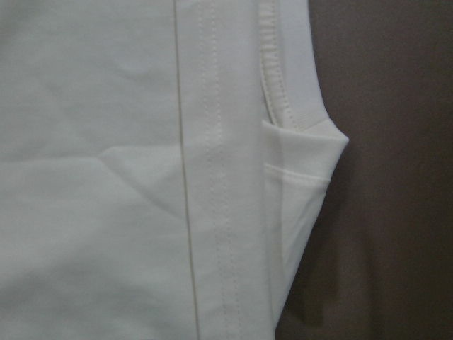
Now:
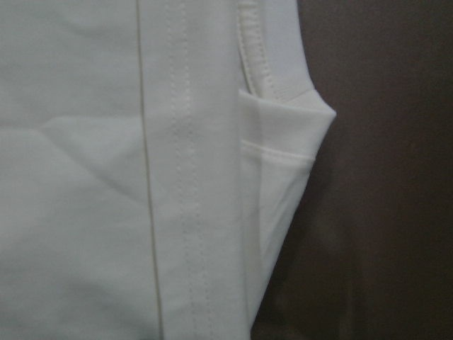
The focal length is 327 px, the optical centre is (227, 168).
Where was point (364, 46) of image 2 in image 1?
[374, 79]
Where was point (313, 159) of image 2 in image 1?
[329, 180]
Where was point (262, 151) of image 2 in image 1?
[283, 174]
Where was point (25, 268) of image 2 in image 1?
[86, 272]
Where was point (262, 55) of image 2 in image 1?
[283, 91]
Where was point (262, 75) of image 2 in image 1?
[283, 107]
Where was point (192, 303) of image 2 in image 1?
[224, 305]
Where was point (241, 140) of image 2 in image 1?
[265, 164]
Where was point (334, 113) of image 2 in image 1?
[347, 139]
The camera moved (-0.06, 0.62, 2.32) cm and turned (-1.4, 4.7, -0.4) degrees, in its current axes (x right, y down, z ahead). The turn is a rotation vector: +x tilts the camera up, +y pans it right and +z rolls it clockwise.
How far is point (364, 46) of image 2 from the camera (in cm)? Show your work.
In image 1: (374, 79)
Lens distortion: small
With the camera's turn undone = (374, 79) rotated by (1.4, -4.7, 0.4) degrees = (344, 74)
Shift in y = 74 - 46 = 28 px
Pixels from centre = 74 - 168 = -94 px
Depth = (focal length * move down - pixels from centre * move ahead) / shift = (327 * 0.62 - (-94) * 2.32) / 28 = (202.74 - (-218.08)) / 28 = 420.82 / 28 = 15.0 cm
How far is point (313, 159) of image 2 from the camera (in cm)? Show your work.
In image 1: (329, 180)
Lens distortion: small
With the camera's turn undone = (329, 180) rotated by (1.4, -4.7, 0.4) degrees = (300, 172)
Shift in x = 300 - 313 = -13 px
Pixels from centre = 300 - 227 = 73 px
Depth = (focal length * move right - pixels from centre * move ahead) / shift = (327 * (-0.06) - 73 * 2.32) / (-13) = (-19.62 - 169.36) / (-13) = -188.98 / (-13) = 14.5 cm
